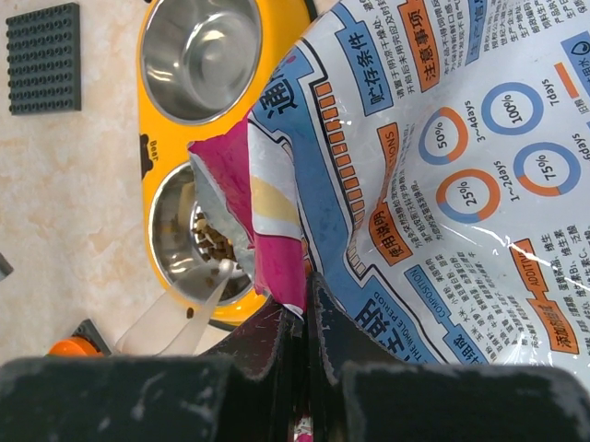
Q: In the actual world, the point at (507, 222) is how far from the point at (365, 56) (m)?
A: 0.116 m
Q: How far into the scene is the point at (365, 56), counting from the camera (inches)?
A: 5.6 in
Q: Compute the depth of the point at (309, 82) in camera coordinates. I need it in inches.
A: 5.2 in
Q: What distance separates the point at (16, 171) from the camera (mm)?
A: 573 mm
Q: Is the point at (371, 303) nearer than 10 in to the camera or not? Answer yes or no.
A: Yes
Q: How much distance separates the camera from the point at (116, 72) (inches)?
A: 18.8 in
